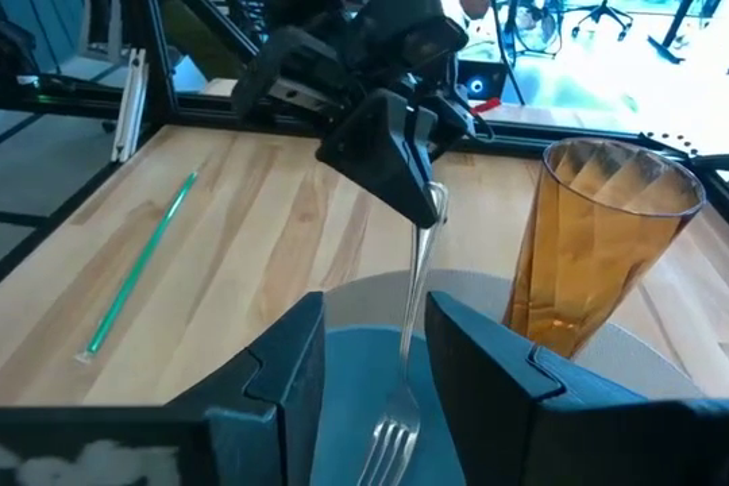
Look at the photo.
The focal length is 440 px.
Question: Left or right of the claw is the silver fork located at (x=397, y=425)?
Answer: Right.

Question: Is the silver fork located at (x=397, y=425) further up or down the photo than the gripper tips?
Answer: Down.

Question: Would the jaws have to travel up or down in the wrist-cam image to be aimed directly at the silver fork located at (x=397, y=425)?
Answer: Down.

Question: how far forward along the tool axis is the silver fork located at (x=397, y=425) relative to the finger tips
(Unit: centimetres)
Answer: 12.3cm.

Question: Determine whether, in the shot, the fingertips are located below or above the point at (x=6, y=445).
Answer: Above.

